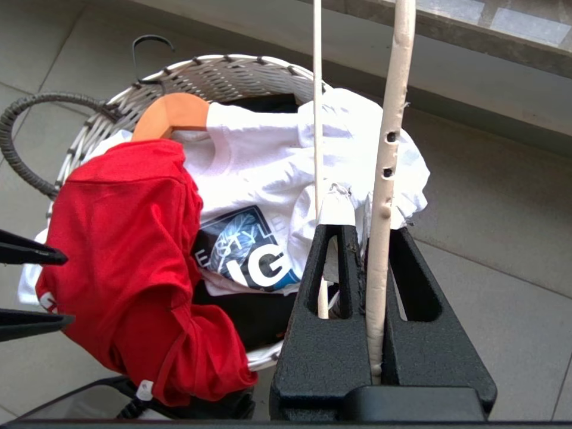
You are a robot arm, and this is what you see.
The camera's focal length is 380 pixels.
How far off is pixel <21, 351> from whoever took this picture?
Around 32.5 inches

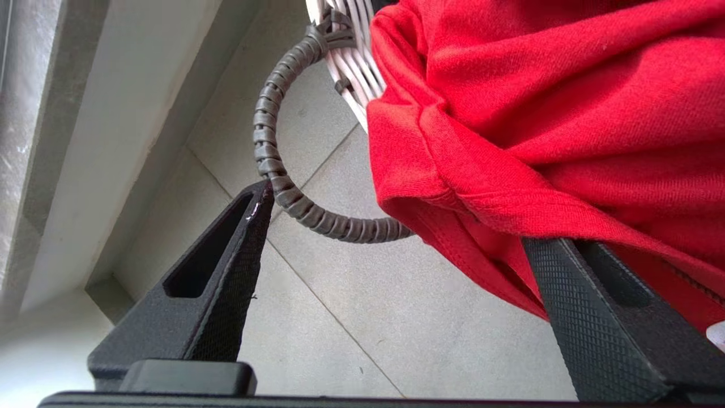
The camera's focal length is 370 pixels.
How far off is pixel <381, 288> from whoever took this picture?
Around 26.1 inches

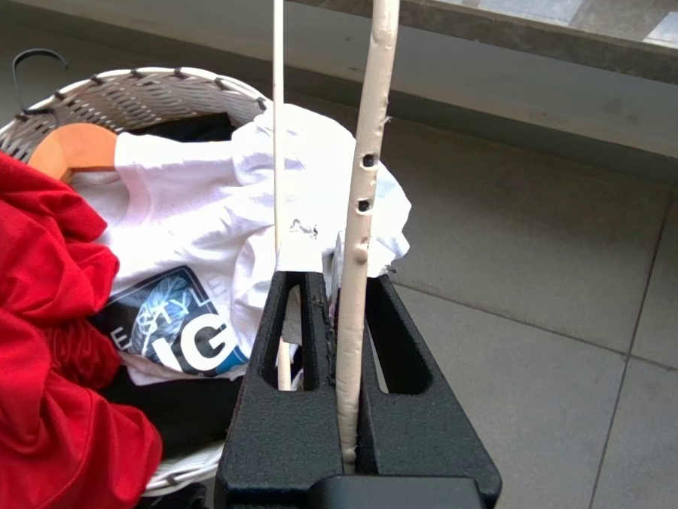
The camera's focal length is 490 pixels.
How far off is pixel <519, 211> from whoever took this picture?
Around 27.6 inches

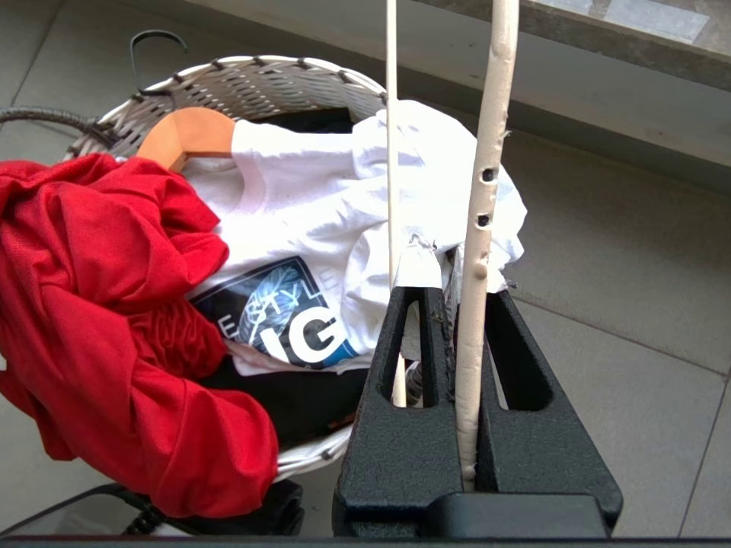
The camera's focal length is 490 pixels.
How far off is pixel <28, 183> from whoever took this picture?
Around 14.5 inches

